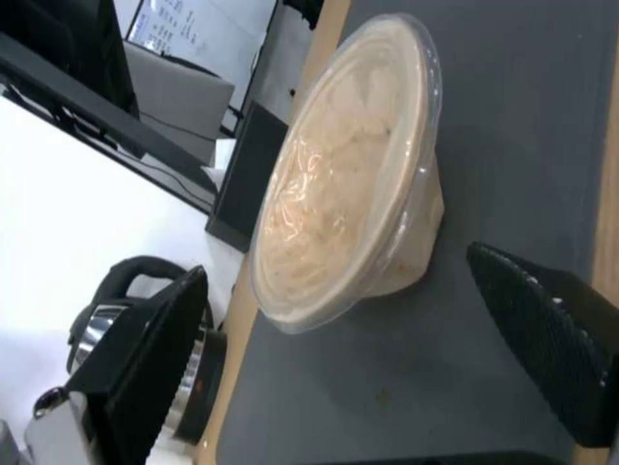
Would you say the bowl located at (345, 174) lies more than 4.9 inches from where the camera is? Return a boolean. True
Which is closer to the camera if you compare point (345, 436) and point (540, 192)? Point (540, 192).
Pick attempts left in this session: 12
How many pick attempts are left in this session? 12 pick attempts
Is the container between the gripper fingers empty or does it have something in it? It has something beige in it.
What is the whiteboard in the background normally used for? Writing notes or drawing
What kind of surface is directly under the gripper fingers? It is a dark grey, flat mat-like surface with light wood-coloured edging.
